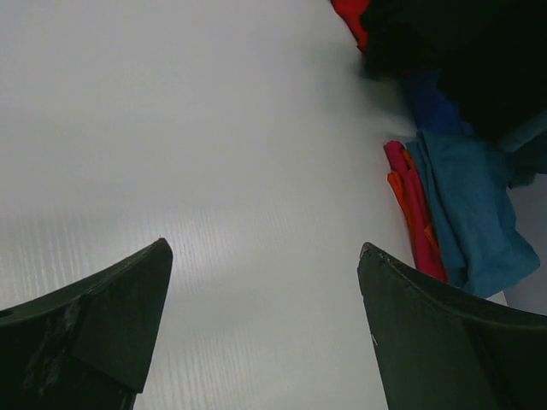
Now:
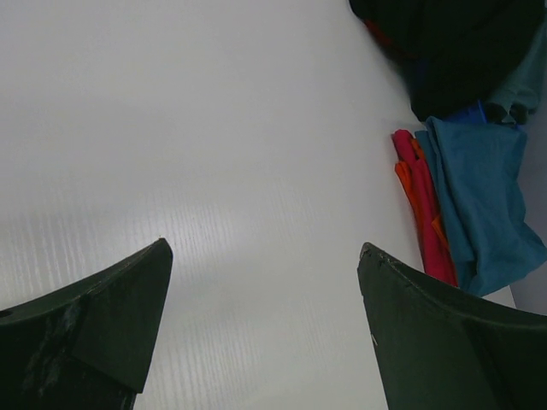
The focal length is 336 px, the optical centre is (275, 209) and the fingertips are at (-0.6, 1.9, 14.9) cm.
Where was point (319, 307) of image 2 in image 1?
[316, 311]
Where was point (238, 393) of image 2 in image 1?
[235, 394]
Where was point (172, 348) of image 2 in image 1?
[170, 349]
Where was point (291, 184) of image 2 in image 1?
[287, 192]
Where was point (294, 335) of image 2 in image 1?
[291, 338]
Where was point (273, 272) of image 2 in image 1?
[270, 277]
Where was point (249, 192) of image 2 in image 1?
[246, 200]
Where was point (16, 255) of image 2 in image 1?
[24, 257]
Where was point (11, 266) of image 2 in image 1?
[19, 268]
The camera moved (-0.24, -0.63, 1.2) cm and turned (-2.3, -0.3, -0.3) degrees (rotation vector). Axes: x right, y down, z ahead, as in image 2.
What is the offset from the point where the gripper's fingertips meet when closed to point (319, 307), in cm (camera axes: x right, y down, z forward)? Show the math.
Match in image 1: (316, 311)
Lens distortion: small
Corrected for the turn = (316, 311) rotated by (2.3, 0.3, 0.3) degrees = (317, 297)
Parallax in y = 297 - 307 = -10 px
Pixels from centre = 297 - 209 = 88 px
Depth = (focal length * move down - pixels from centre * move ahead) / parallax = (336 * (-0.63) - 88 * 1.2) / (-10) = (-211.68 - 105.6) / (-10) = -317.28 / (-10) = 31.7 cm
Right of the camera = (x - centre x) * depth / focal length = (319 - 275) * 31.7 / 336 = 4.2 cm
Down from the camera = (y - centre y) * depth / focal length = (307 - 209) * 31.7 / 336 = 9.2 cm
Offset = (right, down, depth) - fingertips = (4.2, 9.2, 31.7) - (-0.6, 1.9, 14.9) = (4.8, 7.3, 16.8) cm
Is that point where the fingertips would close? no
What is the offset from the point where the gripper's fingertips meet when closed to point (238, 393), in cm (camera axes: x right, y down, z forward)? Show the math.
Match in image 1: (235, 394)
Lens distortion: small
Corrected for the turn = (235, 394) rotated by (2.3, 0.3, 0.3) degrees = (237, 376)
Parallax in y = 376 - 393 = -17 px
Pixels from centre = 376 - 209 = 167 px
Depth = (focal length * move down - pixels from centre * move ahead) / parallax = (336 * (-0.63) - 167 * 1.2) / (-17) = (-211.68 - 200.4) / (-17) = -412.08 / (-17) = 24.2 cm
Right of the camera: about -2.7 cm
Down from the camera: about 13.4 cm
Offset = (right, down, depth) - fingertips = (-2.7, 13.4, 24.2) - (-0.6, 1.9, 14.9) = (-2.1, 11.5, 9.3) cm
Is that point where the fingertips would close? no
